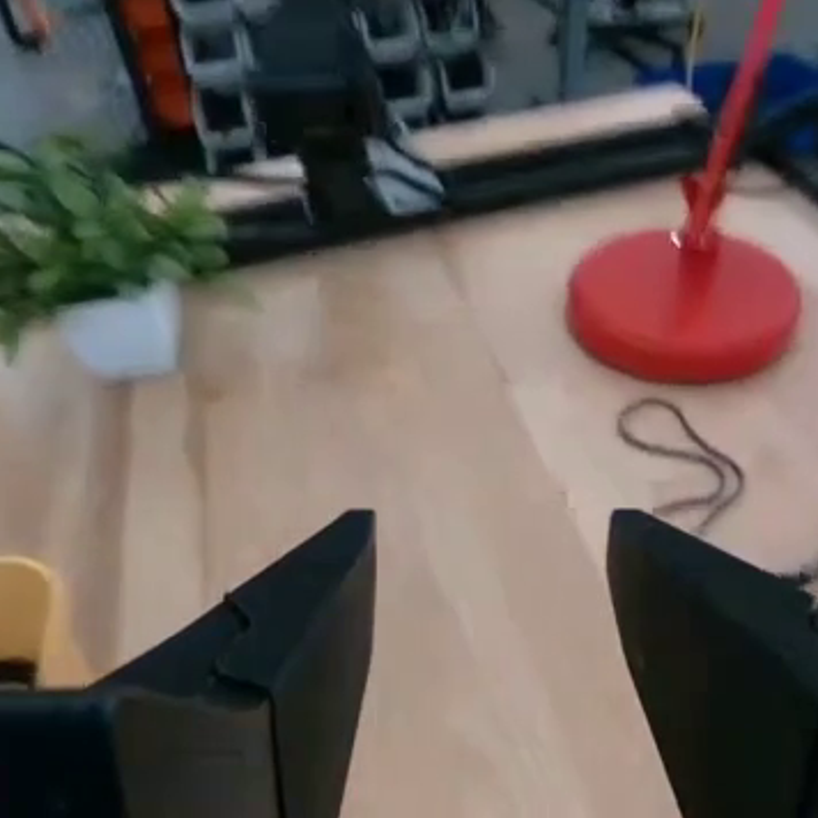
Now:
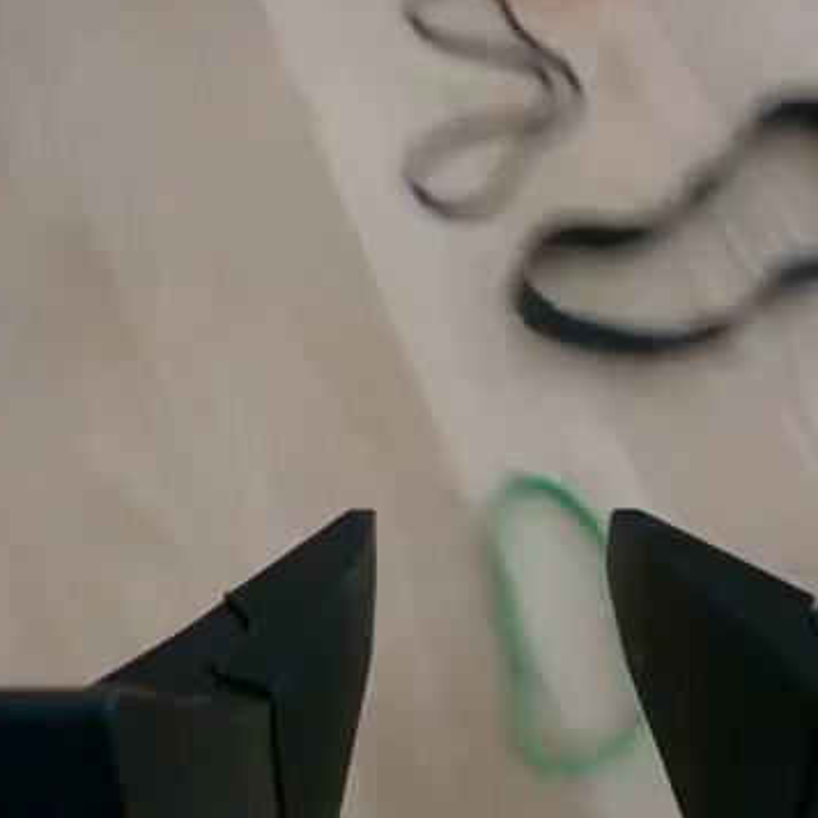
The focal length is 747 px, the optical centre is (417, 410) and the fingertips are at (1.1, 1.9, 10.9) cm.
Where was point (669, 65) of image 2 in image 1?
[805, 460]
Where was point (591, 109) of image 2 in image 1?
[751, 491]
